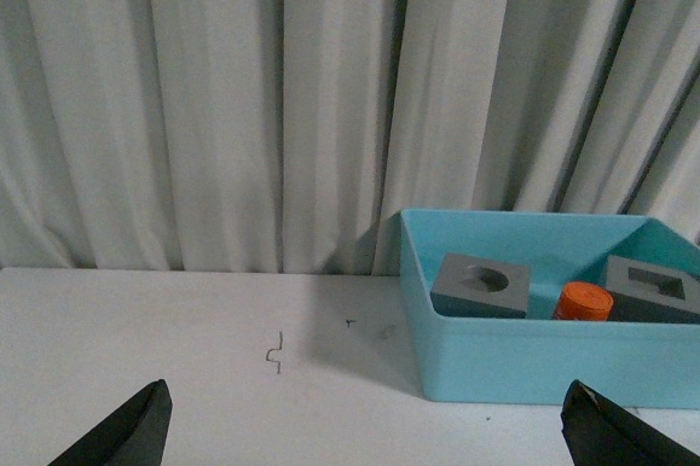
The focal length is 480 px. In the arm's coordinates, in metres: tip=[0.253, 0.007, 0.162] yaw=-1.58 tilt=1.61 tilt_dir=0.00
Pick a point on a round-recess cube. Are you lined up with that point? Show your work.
Round-recess cube: at (481, 286)
Where the gripper would land if it went straight down: below the image
Gap right in the image ≈ 0.169 m
Gap up in the image ≈ 0.356 m
Image right, in the arm's axes = (cos(yaw), sin(yaw)) = (cos(-1.58), sin(-1.58)) = (-0.009, -1.000)
Image up, in the arm's axes = (-sin(yaw), cos(yaw)) = (1.000, -0.009)
Move = gap right · image right + gap up · image up = 0.169 · (-0.009, -1.000) + 0.356 · (1.000, -0.009) = (0.354, -0.172) m
Target = tip + move = (0.253, 0.007) + (0.354, -0.172) = (0.607, -0.165) m
Distance to move = √(0.354² + (-0.172)²) = 0.394 m
Lined up (within 0.02 m)? 0.394 ≥ 0.02, so no
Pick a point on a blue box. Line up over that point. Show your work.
Blue box: at (495, 363)
Where the gripper would land if it went straight down: below the image
Gap right in the image ≈ 0.158 m
Gap up in the image ≈ 0.263 m
Image right, in the arm's axes = (cos(yaw), sin(yaw)) = (cos(-1.58), sin(-1.58)) = (-0.009, -1.000)
Image up, in the arm's axes = (-sin(yaw), cos(yaw)) = (1.000, -0.009)
Move = gap right · image right + gap up · image up = 0.158 · (-0.009, -1.000) + 0.263 · (1.000, -0.009) = (0.262, -0.160) m
Target = tip + move = (0.253, 0.007) + (0.262, -0.160) = (0.515, -0.153) m
Distance to move = √(0.262² + (-0.160)²) = 0.307 m
Lined up before the move (within 0.02 m)? 0.307 ≥ 0.02, so no
